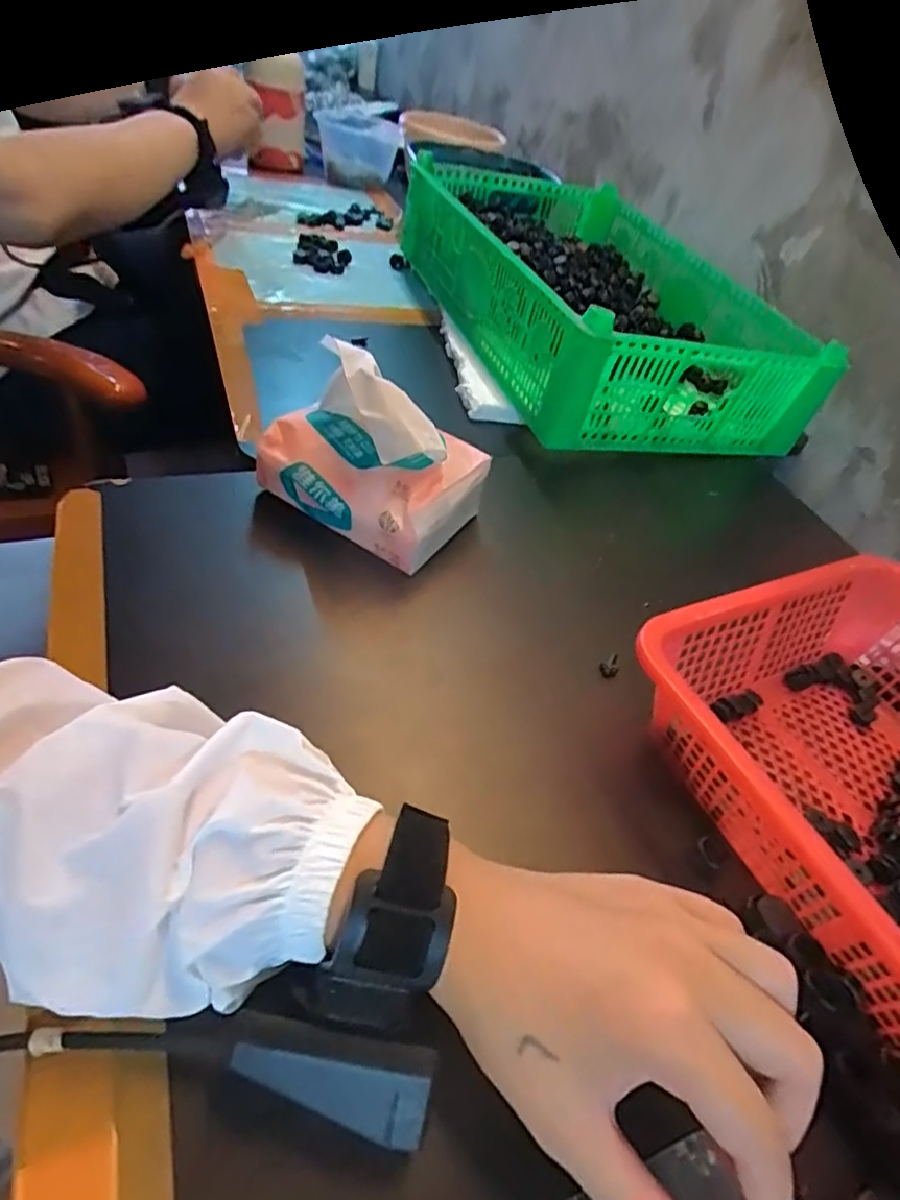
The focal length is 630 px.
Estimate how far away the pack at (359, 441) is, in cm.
42.6
